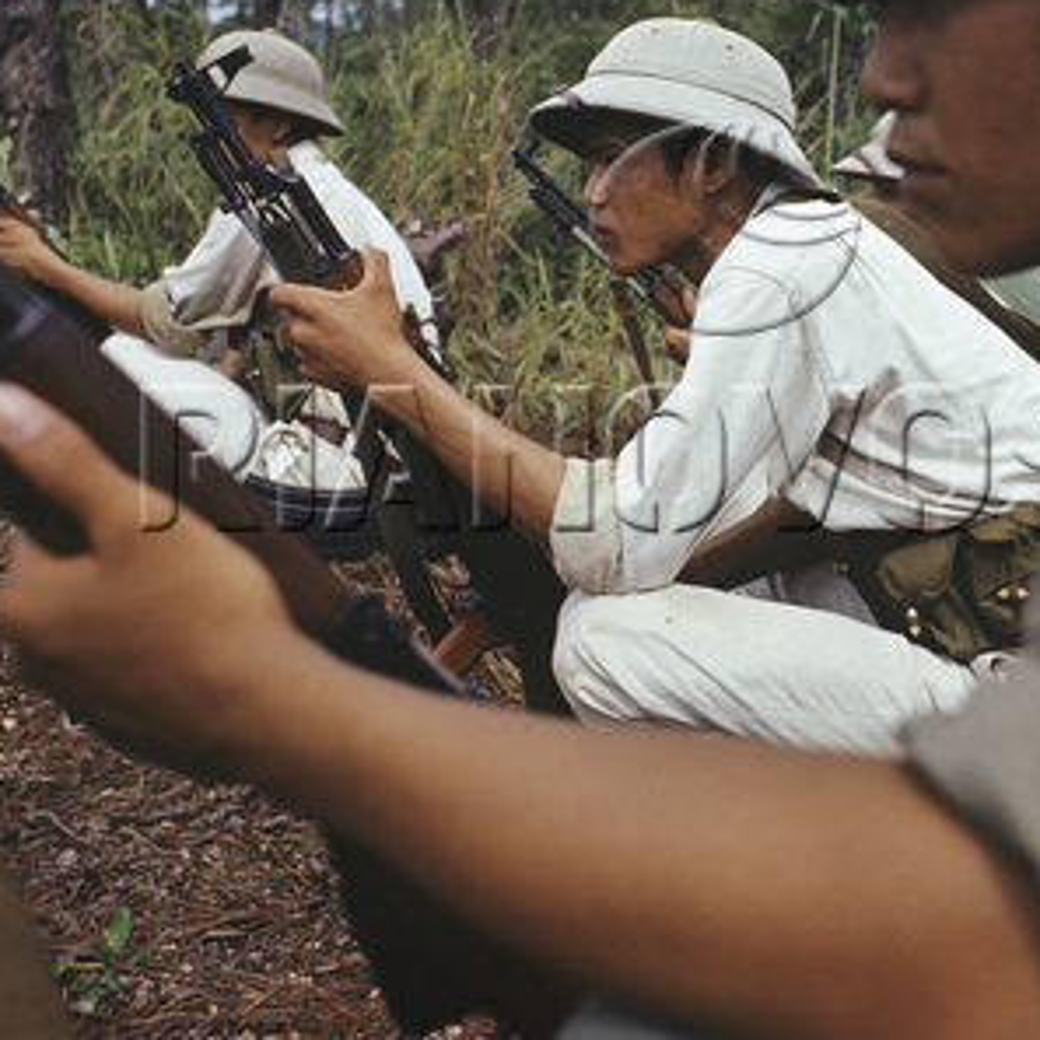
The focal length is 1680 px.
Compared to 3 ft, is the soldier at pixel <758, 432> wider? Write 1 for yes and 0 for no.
0

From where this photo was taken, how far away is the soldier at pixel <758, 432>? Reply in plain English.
Relative to the camera, the soldier at pixel <758, 432> sits at a depth of 5.6 ft.

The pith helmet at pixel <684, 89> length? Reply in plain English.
From one end to the other, the pith helmet at pixel <684, 89> is roughly 1.0 ft.

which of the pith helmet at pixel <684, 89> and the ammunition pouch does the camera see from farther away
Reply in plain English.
Comparing the pith helmet at pixel <684, 89> with the ammunition pouch, the object at greater depth is the pith helmet.

